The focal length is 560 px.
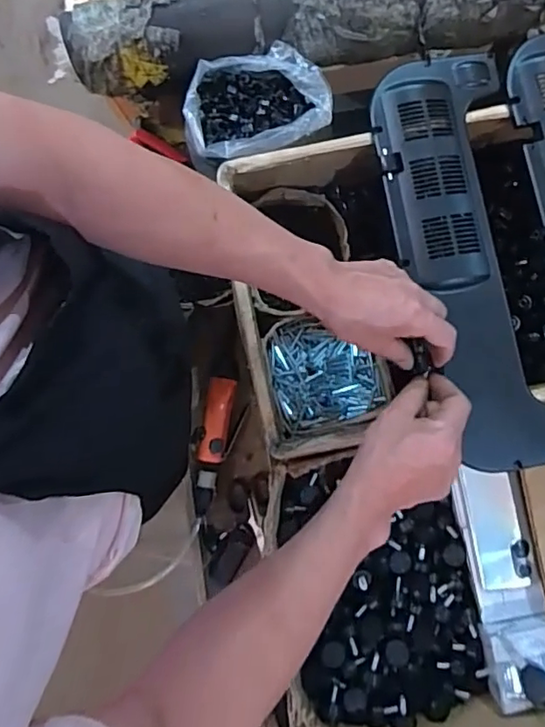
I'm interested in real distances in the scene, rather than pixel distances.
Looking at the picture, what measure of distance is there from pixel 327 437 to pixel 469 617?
30.9 cm

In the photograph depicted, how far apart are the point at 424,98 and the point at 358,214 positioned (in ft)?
0.686

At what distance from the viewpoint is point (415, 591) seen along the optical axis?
0.750 m

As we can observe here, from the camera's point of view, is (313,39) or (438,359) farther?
(313,39)

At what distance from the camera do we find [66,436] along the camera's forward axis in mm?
378

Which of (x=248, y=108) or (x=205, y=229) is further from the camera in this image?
(x=248, y=108)

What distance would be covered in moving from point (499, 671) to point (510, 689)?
20 millimetres

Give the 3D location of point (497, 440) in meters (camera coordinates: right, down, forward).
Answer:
(0.251, 0.079, 0.636)

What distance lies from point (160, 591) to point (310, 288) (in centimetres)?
53.2

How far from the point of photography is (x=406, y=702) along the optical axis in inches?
28.52

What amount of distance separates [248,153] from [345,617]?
1.861 ft

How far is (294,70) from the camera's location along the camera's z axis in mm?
637

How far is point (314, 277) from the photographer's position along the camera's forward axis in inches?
19.88

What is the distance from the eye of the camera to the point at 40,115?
38.3cm

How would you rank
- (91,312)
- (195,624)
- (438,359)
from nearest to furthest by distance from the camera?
1. (91,312)
2. (195,624)
3. (438,359)

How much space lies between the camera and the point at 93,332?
17.23 inches

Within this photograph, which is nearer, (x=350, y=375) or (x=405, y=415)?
(x=405, y=415)

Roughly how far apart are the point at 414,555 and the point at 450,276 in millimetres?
361

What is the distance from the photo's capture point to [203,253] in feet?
1.547

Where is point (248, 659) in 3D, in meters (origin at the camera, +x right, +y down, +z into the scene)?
(-0.014, 0.206, 0.459)

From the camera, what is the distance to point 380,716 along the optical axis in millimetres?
727

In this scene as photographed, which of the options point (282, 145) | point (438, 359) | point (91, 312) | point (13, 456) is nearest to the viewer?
point (13, 456)

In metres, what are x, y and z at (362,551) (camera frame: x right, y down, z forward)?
(0.080, 0.155, 0.521)
